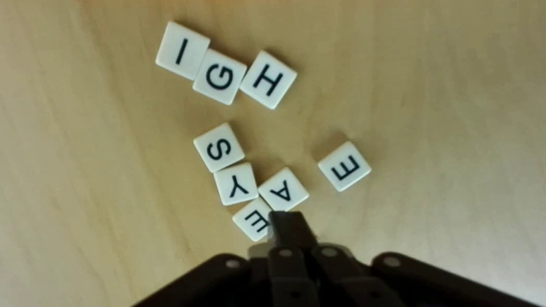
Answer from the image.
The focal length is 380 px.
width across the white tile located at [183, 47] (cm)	1.9
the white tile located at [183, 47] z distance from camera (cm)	16.3
